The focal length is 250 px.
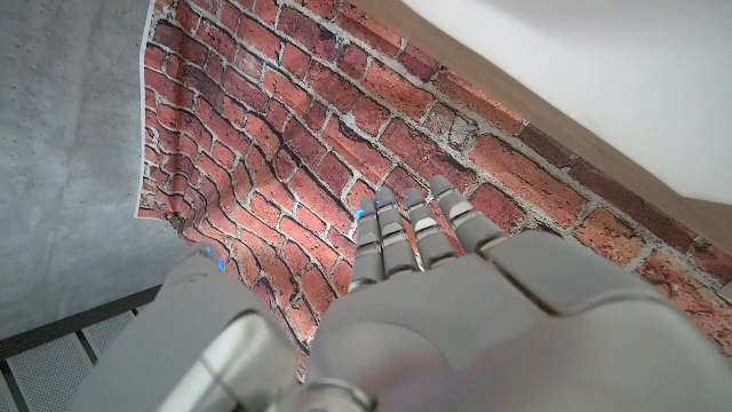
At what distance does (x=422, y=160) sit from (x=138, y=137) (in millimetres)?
1024

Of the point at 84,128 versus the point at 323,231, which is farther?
the point at 84,128

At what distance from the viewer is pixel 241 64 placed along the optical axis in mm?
743

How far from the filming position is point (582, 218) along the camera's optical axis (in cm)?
39.7

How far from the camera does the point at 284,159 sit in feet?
2.148

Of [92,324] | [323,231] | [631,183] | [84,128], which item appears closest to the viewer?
[631,183]

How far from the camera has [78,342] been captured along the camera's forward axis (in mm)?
1158

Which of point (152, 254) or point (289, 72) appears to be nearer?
point (289, 72)

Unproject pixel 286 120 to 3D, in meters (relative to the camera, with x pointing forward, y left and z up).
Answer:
(0.700, 0.203, 0.233)

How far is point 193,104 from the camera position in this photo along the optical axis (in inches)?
34.21

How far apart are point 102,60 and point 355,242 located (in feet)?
2.901

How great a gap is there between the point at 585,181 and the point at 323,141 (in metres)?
0.494

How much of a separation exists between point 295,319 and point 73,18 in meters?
0.912

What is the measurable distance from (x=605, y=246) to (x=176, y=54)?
1.146 metres

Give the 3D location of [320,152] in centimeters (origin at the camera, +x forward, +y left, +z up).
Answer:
(59.2, 9.2, 12.8)

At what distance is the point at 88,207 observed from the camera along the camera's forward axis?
0.953 m

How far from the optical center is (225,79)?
0.780 meters

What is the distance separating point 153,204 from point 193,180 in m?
0.253

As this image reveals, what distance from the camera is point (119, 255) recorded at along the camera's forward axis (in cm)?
116.5

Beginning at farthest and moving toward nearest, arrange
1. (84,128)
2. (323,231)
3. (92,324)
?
1. (92,324)
2. (84,128)
3. (323,231)

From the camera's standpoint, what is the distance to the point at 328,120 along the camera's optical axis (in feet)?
1.950

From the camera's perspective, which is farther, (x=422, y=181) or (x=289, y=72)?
(x=289, y=72)

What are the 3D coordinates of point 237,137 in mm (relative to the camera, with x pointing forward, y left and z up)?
(803, 388, 217)
